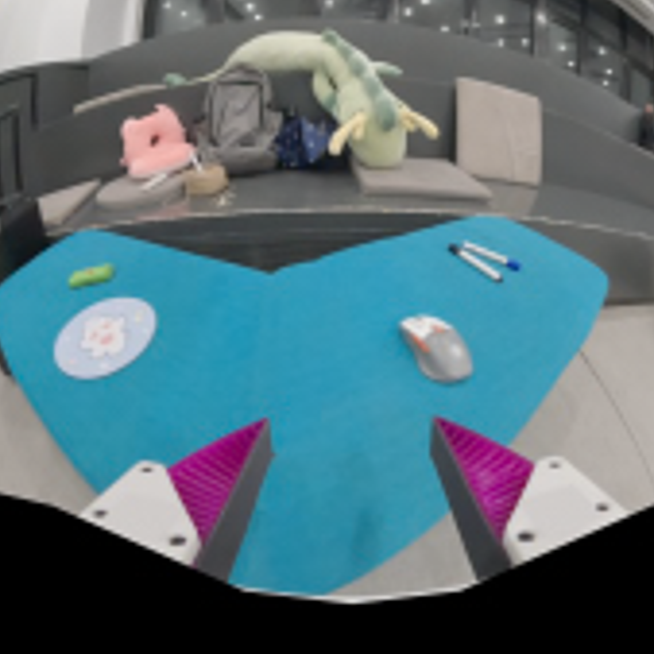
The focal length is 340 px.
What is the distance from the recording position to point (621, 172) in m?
1.300

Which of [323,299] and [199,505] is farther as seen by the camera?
[323,299]

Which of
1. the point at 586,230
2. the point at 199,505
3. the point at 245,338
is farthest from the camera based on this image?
the point at 586,230

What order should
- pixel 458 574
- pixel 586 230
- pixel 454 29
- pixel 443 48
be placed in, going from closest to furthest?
pixel 458 574
pixel 586 230
pixel 443 48
pixel 454 29

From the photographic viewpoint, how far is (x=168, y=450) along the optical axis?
0.323 metres

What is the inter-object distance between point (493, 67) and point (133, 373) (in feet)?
7.607

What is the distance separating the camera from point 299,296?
55.4 centimetres

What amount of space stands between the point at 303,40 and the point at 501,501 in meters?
1.513

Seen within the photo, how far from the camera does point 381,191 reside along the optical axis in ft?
3.208

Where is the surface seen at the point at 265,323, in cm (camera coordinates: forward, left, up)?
(49.8, 9.2, 0.5)

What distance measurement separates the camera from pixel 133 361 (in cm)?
42.3

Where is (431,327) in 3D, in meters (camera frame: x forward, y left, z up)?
(0.445, -0.141, -0.001)

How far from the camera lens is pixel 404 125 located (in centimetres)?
98.1

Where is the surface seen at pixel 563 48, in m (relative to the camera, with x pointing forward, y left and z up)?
(1.695, -2.208, 2.605)

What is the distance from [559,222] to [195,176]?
48.87 inches

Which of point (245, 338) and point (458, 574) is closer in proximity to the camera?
point (245, 338)

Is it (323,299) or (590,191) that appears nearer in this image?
(323,299)

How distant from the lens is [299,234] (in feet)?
3.010

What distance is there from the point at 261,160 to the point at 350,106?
1.255ft

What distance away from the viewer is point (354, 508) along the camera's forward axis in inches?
11.26

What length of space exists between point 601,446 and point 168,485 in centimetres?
110.9

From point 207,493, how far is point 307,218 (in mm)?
868

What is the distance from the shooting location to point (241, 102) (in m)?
1.031
